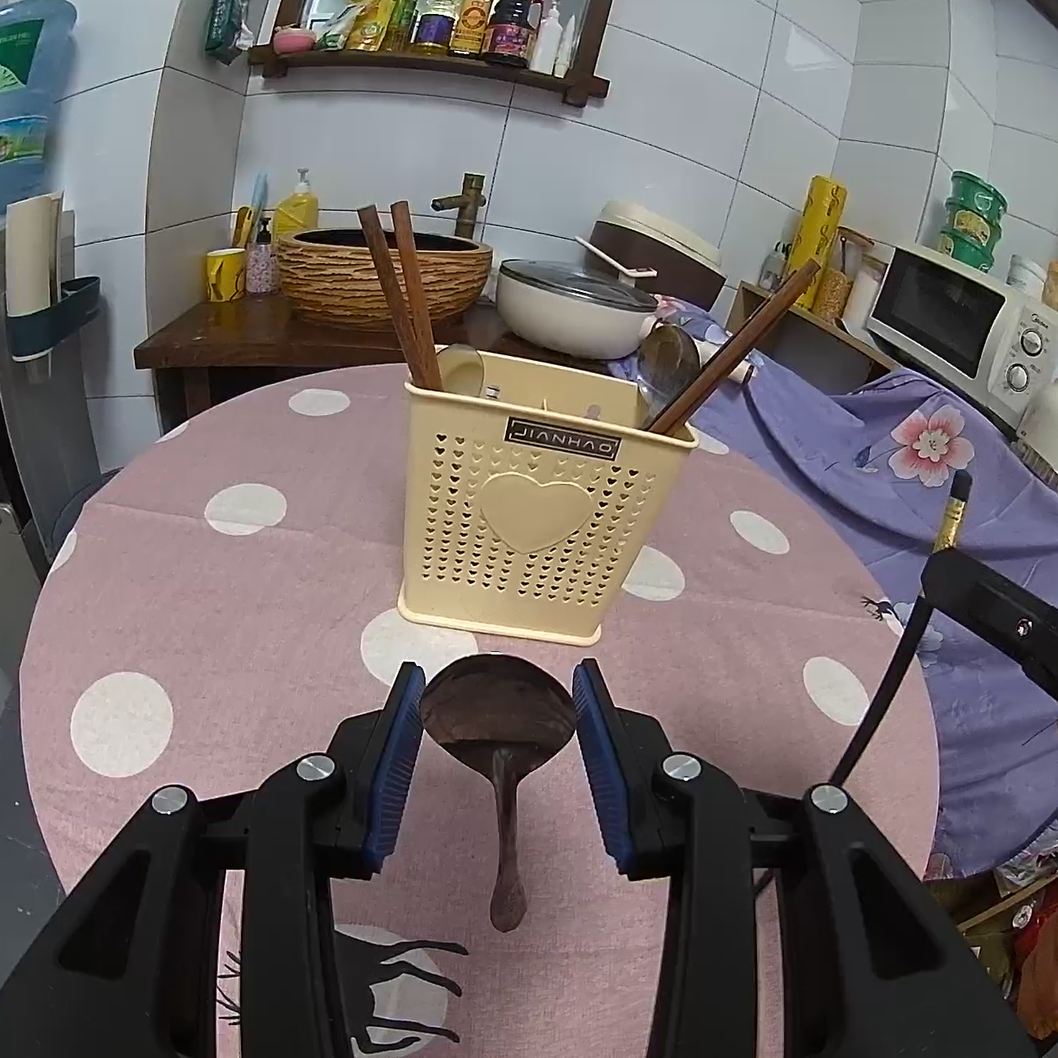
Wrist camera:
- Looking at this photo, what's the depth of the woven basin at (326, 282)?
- 66.2 centimeters
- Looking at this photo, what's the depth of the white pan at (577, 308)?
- 71.6 centimeters
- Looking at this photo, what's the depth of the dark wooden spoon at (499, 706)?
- 12.1 centimeters
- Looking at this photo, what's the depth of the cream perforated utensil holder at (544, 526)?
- 26.4 centimeters
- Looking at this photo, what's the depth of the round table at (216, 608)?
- 28.9 centimeters
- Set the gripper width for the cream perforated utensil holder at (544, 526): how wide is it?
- 13.1 centimeters
